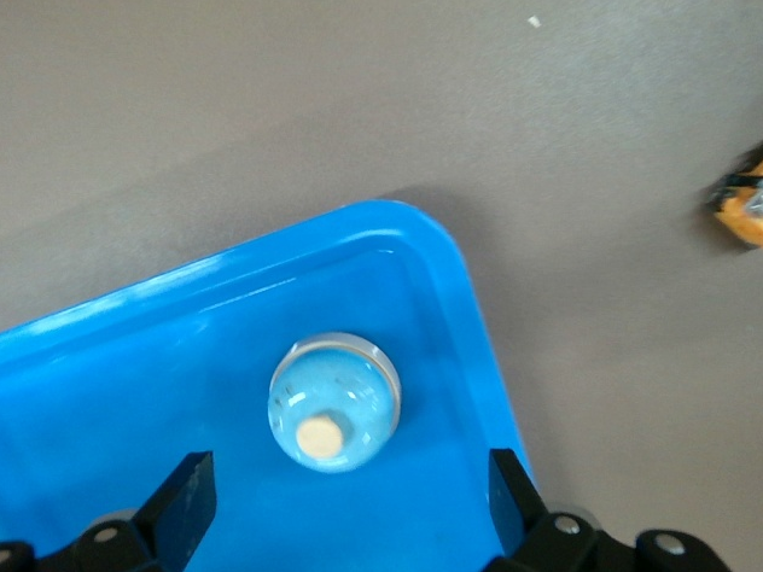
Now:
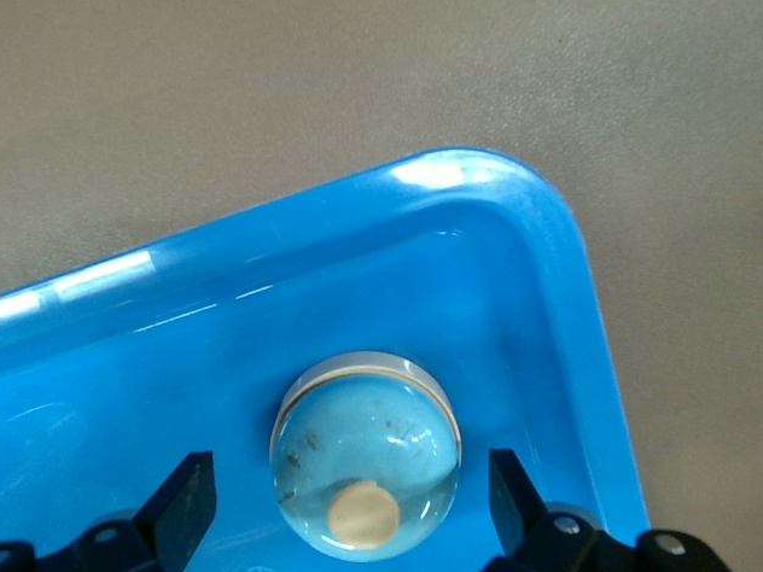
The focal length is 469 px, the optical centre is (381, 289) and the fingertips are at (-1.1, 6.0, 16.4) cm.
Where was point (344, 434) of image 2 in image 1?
[308, 387]
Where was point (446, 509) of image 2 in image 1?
[382, 440]
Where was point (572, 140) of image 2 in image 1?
[481, 183]
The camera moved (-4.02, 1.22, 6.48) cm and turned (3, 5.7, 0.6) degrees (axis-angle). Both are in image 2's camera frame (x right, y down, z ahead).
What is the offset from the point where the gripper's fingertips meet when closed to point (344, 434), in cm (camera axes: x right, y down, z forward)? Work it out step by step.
Match in image 1: (308, 387)
Lens distortion: small
Without the rotation = (308, 387) rotated by (-3, -5.7, -0.6) degrees = (259, 416)
Shift in x = 259 − 344 = -85 px
Pixels from centre = 259 − 381 = -122 px
Depth = (focal length × move right − pixels from centre × move ahead) ÷ shift = (469 × (-4.02) − (-122) × 6.48) ÷ (-85) = (-1885.38 − (-790.56)) ÷ (-85) = -1094.82 ÷ (-85) = 12.9 cm
Right of the camera = (x − centre x) × depth ÷ focal length = (344 − 381) × 12.9 ÷ 469 = -1.0 cm
Down from the camera = (y − centre y) × depth ÷ focal length = (434 − 289) × 12.9 ÷ 469 = 4.0 cm
From the fingertips = (right, down, depth) − fingertips = (-1.0, 4.0, 12.9) − (-1.1, 6.0, 16.4) = (0.1, -2.0, -3.5) cm
Between the fingers? no
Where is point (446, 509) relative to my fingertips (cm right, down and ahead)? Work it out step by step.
Match in image 1: (382, 440)
Lens distortion: small
Without the rotation = (382, 440) rotated by (-3, -5.7, -0.6) degrees = (337, 469)
Shift in x = 337 − 446 = -109 px
Pixels from centre = 337 − 381 = -44 px
Depth = (focal length × move right − pixels from centre × move ahead) ÷ shift = (469 × (-4.02) − (-44) × 6.48) ÷ (-109) = (-1885.38 − (-285.12)) ÷ (-109) = -1600.26 ÷ (-109) = 14.7 cm
Right of the camera = (x − centre x) × depth ÷ focal length = (446 − 381) × 14.7 ÷ 469 = 2.0 cm
Down from the camera = (y − centre y) × depth ÷ focal length = (509 − 289) × 14.7 ÷ 469 = 6.9 cm
From the fingertips = (right, down, depth) − fingertips = (2.0, 6.9, 14.7) − (-1.1, 6.0, 16.4) = (3.1, 0.9, -1.7) cm
Between the fingers? maybe
